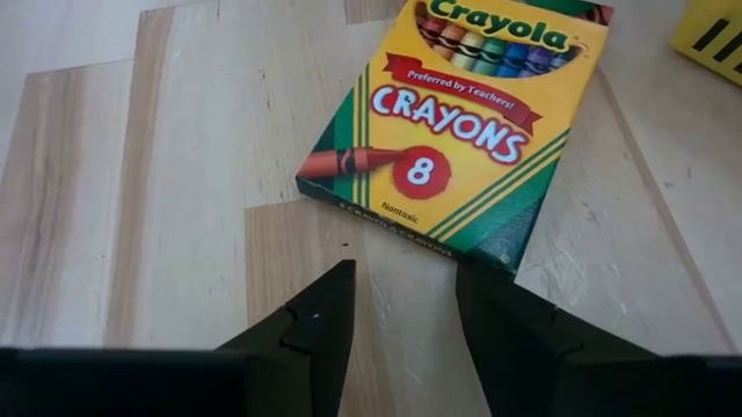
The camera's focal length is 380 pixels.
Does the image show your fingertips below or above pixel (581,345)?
above

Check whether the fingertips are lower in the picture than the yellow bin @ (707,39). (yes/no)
yes

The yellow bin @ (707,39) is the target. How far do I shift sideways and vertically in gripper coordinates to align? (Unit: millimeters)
103 mm to the right and 65 mm up

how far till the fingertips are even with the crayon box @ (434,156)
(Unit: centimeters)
2.0 cm

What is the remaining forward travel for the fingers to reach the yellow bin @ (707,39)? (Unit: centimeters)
4.3 cm

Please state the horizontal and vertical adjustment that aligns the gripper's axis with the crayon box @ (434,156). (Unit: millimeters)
9 mm to the right and 30 mm up

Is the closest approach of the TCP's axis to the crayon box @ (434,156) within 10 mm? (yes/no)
no

